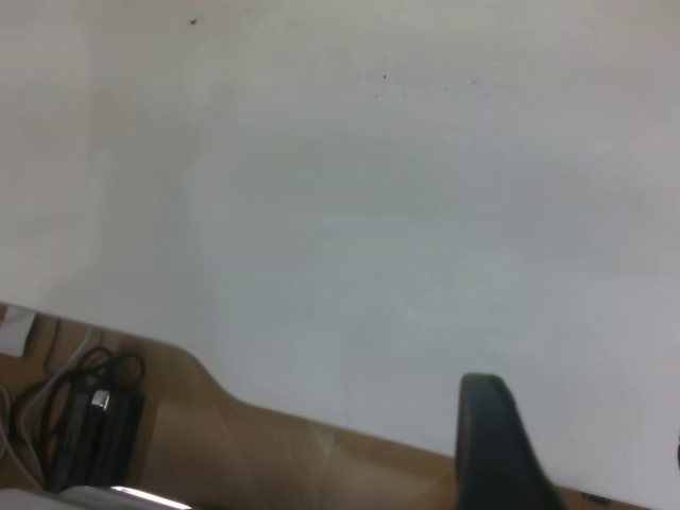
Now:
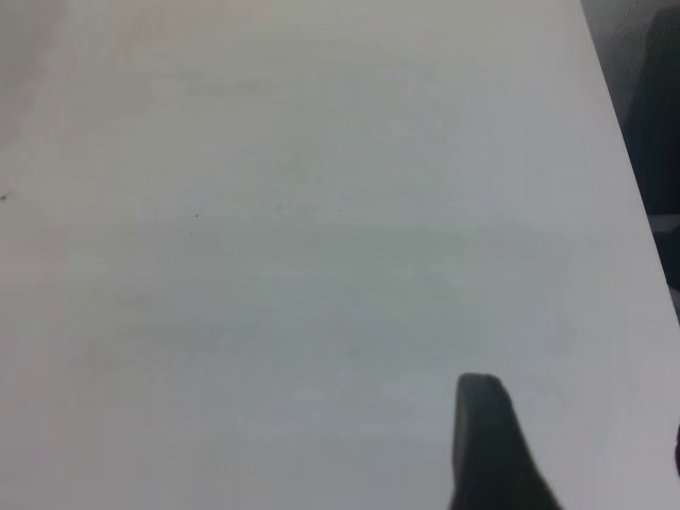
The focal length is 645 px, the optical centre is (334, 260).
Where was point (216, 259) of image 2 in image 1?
[399, 128]
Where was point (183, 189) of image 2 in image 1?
[376, 40]
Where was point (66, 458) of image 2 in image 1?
[231, 303]
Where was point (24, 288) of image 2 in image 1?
[206, 125]
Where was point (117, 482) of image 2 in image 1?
[275, 336]
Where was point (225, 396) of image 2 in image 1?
[388, 277]
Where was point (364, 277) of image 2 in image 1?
[561, 177]
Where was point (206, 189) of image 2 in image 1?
[401, 44]
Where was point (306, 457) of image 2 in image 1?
[460, 356]
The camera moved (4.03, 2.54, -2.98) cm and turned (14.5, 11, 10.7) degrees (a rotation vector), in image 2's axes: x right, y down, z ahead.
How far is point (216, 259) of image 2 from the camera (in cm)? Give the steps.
Match in image 1: (399, 128)
Lens distortion: small
Without the rotation = (399, 128) rotated by (-14.5, -11, -10.7) degrees = (265, 295)
Disparity in x = 265 - 216 = 49 px
Pixels from centre = 265 - 334 = -69 px
Depth = (focal length · move right - pixels from centre · move ahead) / disparity = (645 · 4.03 - (-69) · (-2.98)) / 49 = (2599.35 - 205.62) / 49 = 2393.73 / 49 = 48.9 cm
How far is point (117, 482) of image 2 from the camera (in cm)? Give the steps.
Match in image 1: (275, 336)
Lens distortion: small
Without the rotation = (275, 336) rotated by (-14.5, -11, -10.7) degrees = (171, 540)
Disparity in y = 540 - 482 = 58 px
Pixels from centre = 540 - 260 = 280 px
Depth = (focal length · move down - pixels from centre · move ahead) / disparity = (645 · 2.54 - 280 · (-2.98)) / 58 = (1638.3 - (-834.4)) / 58 = 2472.7 / 58 = 42.6 cm
